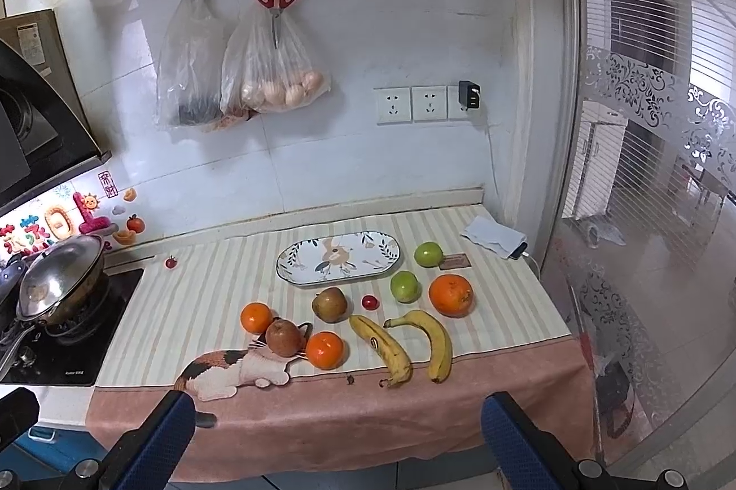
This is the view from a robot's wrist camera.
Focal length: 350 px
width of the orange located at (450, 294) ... 83 millimeters
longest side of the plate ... 278 millimeters
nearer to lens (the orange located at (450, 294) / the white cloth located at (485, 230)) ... The orange
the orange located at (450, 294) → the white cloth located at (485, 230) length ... 287 millimeters
